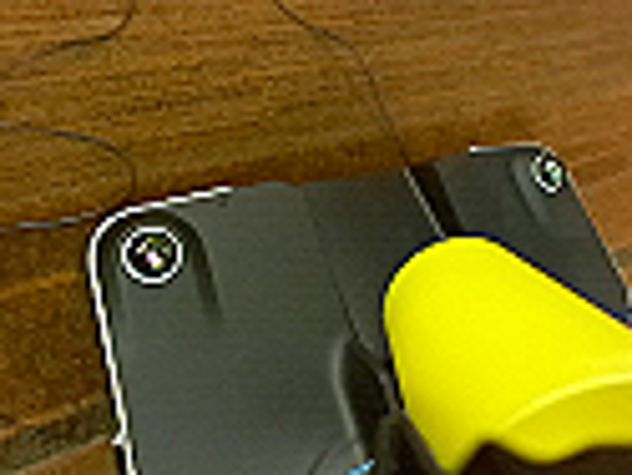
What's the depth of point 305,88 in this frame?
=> About 0.902 meters.
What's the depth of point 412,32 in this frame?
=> About 1.034 meters.
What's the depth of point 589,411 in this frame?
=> About 0.151 meters.
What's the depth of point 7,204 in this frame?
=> About 0.693 meters.
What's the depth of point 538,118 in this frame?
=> About 1.105 meters.
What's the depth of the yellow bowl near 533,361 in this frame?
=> About 0.128 meters.
